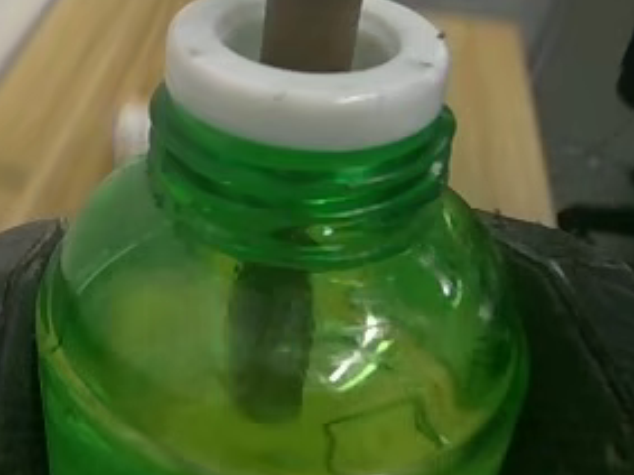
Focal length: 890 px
* **measured distance the surface at column 153, row 462 to the surface at column 518, row 267:** 36mm
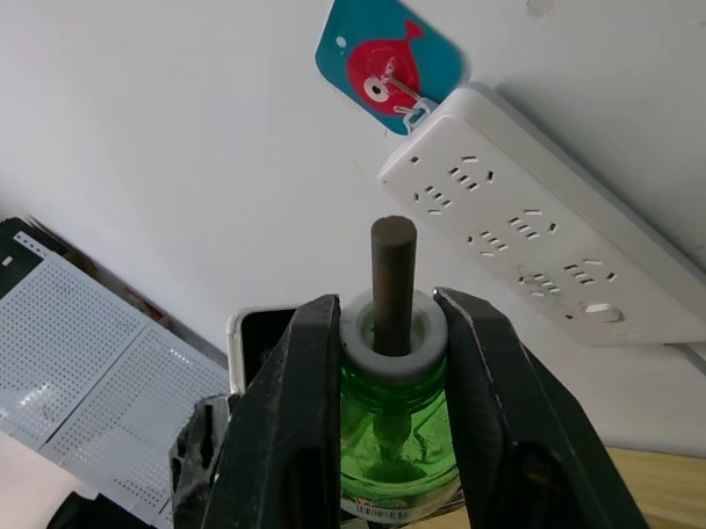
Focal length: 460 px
* **measured distance the surface at column 281, row 398 to the green liquid bottle at column 397, row 427:** 31mm
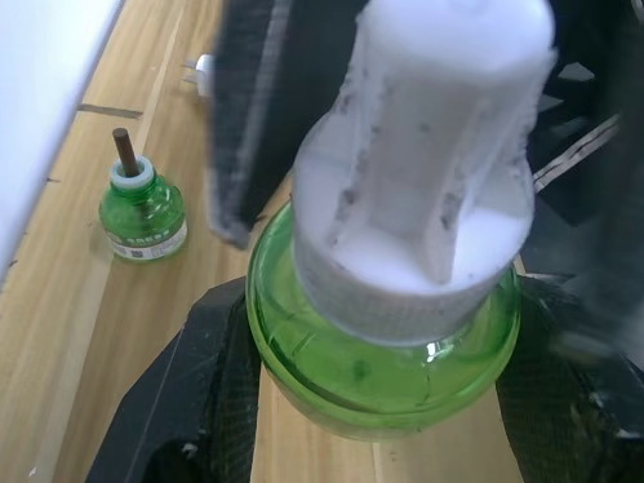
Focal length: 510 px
* **measured distance the surface at column 578, row 426 to the surface at column 142, row 25:** 485mm
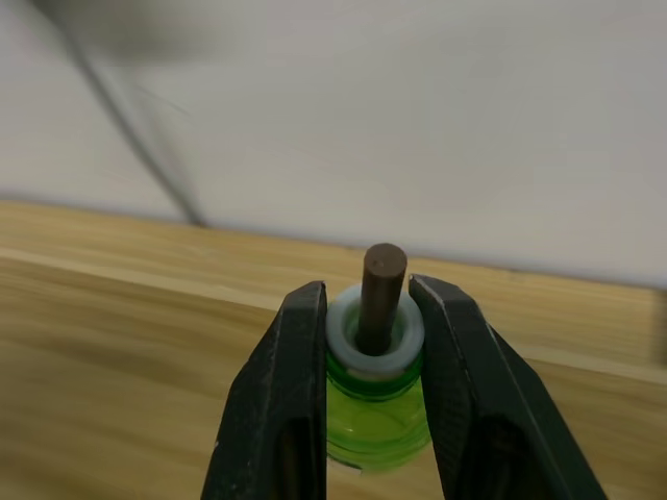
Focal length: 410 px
* **measured distance the surface at column 426, row 307 to the green liquid bottle at column 375, row 408:** 25mm
